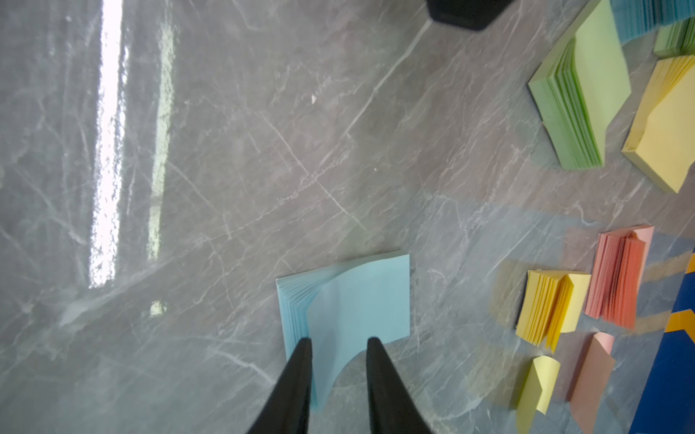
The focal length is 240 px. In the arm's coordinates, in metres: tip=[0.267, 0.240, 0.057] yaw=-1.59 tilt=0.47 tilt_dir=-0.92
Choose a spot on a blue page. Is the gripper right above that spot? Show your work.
Blue page: at (338, 335)
Where the gripper would land: (312, 294)
Error right in the picture ≈ 0.010 m
Error up in the picture ≈ -0.017 m
Picture right, in the arm's axes = (cos(yaw), sin(yaw)) = (cos(-1.59), sin(-1.59)) = (-0.019, -1.000)
Picture up, in the arm's axes = (-sin(yaw), cos(yaw)) = (1.000, -0.019)
Move = error right × picture right + error up × picture up = 0.010 × (-0.019, -1.000) + (-0.017) × (1.000, -0.019) = (-0.017, -0.010) m
New position = tip + move = (0.267, 0.240) + (-0.017, -0.010) = (0.250, 0.230) m
Length of the move = √((-0.017)² + (-0.010)²) = 0.01972 m
Lined up (within 0.02 m)? 0.01972 < 0.02, so yes
